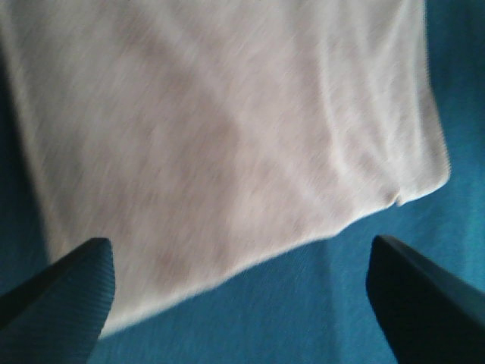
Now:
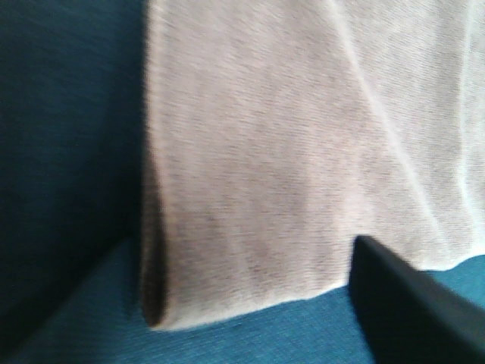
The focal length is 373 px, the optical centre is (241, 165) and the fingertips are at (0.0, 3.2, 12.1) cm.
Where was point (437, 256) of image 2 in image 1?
[322, 227]
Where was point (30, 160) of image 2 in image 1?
out of view
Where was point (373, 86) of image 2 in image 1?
[242, 103]
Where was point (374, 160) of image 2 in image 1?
[254, 163]
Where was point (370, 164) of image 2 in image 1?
[252, 167]
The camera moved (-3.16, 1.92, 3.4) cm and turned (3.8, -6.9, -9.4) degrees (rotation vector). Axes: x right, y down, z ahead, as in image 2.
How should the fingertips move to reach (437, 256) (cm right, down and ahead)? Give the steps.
Match in image 1: (322, 227)
Lens distortion: small
Without the rotation = (322, 227) rotated by (-3.8, 6.9, 9.4) degrees = (358, 272)
Parallax in x = 358 - 437 = -79 px
Pixels from centre = 358 - 241 = 117 px
Depth = (focal length * move right - pixels from centre * move ahead) / parallax = (373 * (-3.16) - 117 * 3.4) / (-79) = (-1178.68 - 397.8) / (-79) = -1576.48 / (-79) = 20.0 cm
Right of the camera = (x - centre x) * depth / focal length = (437 - 241) * 20.0 / 373 = 10.5 cm
Down from the camera = (y - centre y) * depth / focal length = (256 - 165) * 20.0 / 373 = 4.9 cm
From the fingertips = (right, down, depth) - fingertips = (10.5, 4.9, 20.0) - (0.0, 3.2, 12.1) = (10.5, 1.7, 7.9) cm
Between the fingers? no
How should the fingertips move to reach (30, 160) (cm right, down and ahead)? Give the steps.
Match in image 1: out of view, so can't triangulate
Depth: about 10.4 cm
Right of the camera = (x - centre x) * depth / focal length = (30 - 241) * 10.4 / 373 = -5.9 cm
Down from the camera = (y - centre y) * depth / focal length = (160 - 165) * 10.4 / 373 = -0.1 cm
From the fingertips = (right, down, depth) - fingertips = (-5.9, -0.1, 10.4) - (0.0, 3.2, 12.1) = (-5.9, -3.3, -1.7) cm
Between the fingers? no
